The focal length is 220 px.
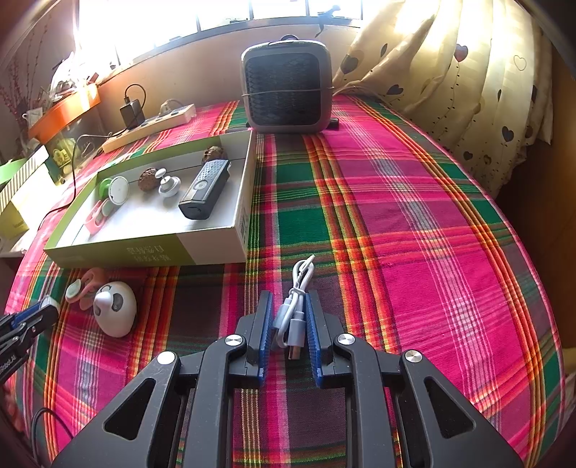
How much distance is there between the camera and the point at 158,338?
0.390 feet

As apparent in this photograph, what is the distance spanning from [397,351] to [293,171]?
188mm

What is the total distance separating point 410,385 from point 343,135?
0.988 feet

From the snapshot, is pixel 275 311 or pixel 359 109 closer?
pixel 275 311

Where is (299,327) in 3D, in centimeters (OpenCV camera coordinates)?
(0.7, 4.3, 10.6)

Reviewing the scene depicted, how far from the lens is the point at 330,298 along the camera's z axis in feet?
0.431

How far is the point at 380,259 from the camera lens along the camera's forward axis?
0.479 ft

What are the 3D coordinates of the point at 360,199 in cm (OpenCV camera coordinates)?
(6.6, -3.8, 18.6)

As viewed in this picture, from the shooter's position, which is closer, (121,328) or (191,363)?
(191,363)

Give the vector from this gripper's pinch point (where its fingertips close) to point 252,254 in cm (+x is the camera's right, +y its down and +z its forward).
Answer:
(-2.5, -2.8, 2.8)

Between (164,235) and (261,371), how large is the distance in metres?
0.101

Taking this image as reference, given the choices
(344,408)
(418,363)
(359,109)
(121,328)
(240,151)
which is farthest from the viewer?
(359,109)

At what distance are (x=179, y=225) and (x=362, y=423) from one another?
0.191 m

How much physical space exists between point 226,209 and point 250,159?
1.96 inches

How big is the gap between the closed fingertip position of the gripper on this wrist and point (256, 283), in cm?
2.6

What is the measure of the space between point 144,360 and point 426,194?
0.277 metres

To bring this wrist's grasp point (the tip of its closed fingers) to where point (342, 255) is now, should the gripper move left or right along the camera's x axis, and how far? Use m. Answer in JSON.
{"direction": "right", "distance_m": 0.038}

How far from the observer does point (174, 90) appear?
453mm

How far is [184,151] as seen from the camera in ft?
0.740

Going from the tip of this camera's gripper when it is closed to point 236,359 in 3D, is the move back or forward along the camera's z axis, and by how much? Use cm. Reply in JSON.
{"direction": "back", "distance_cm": 5.7}

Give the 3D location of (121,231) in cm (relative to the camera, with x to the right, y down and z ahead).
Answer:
(-17.2, -1.1, 18.5)

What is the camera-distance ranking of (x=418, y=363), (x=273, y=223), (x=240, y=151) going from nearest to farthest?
(x=418, y=363) < (x=273, y=223) < (x=240, y=151)

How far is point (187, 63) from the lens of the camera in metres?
0.402

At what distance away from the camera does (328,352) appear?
7.4 centimetres

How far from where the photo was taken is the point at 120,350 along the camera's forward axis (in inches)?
4.36

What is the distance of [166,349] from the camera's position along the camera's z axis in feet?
0.374

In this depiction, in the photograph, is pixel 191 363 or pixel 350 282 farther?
pixel 350 282
